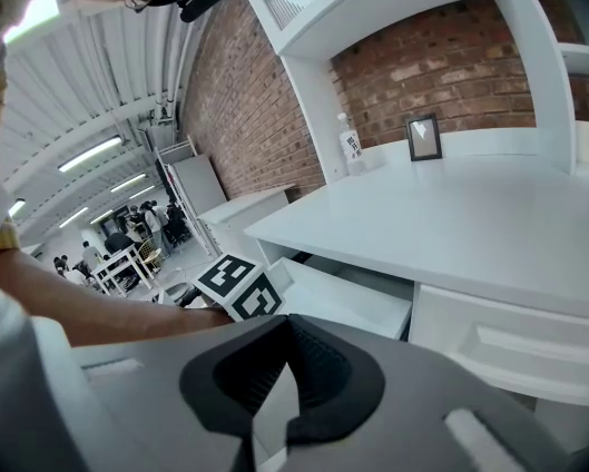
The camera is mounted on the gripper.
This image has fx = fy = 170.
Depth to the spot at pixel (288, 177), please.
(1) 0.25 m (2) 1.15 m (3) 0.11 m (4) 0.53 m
(2)
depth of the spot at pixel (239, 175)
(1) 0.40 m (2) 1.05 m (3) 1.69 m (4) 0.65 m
(3)
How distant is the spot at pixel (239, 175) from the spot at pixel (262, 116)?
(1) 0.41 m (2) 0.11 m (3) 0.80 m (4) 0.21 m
(3)
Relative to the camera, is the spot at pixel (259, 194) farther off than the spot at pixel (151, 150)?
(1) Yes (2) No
(2)
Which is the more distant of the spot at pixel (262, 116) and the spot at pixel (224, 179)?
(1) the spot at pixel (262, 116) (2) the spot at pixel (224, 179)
(2)
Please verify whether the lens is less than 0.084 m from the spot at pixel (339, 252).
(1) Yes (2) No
(2)
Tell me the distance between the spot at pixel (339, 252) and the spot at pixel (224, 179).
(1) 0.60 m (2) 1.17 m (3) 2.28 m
(3)
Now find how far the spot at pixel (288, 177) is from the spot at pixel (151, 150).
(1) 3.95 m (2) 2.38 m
(1)
